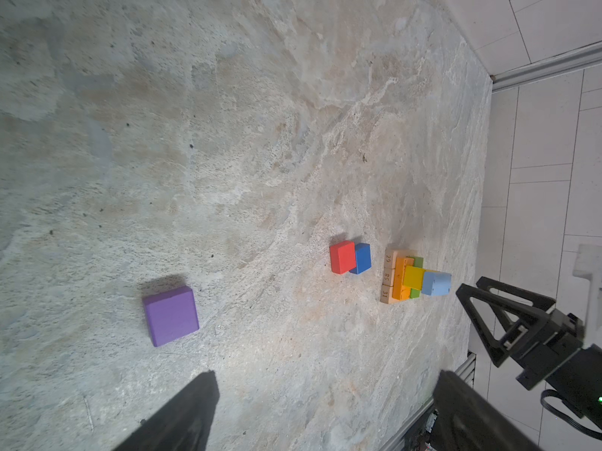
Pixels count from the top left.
1. Is the closest approach of the TCP's axis to the purple cube seen at (170, 307) within 0.05 metres? (Y/N)
N
2. Along the viewing direction, how far away is the purple cube seen at (170, 307)? Tell me briefly.
0.175 metres or so.
3. tcp to the blue cube seen at (363, 259) along the approach axis, how far
Tell me briefly.
0.216 metres from the fingertips.
4. Is the tool tip left of the blue cube seen at (363, 259)? (Y/N)
Y
